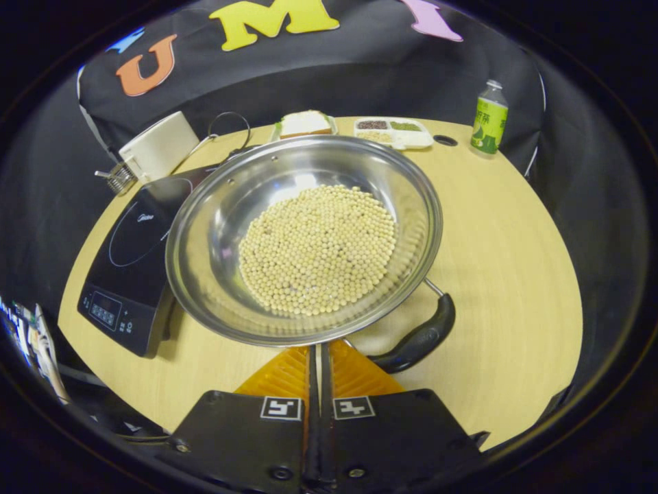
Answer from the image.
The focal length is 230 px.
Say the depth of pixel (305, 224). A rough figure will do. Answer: 22 cm.
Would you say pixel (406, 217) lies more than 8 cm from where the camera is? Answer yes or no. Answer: Yes.
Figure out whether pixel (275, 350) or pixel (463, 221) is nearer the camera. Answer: Pixel (275, 350).
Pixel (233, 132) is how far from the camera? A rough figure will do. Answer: 60 cm.
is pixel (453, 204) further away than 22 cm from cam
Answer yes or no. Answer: Yes.
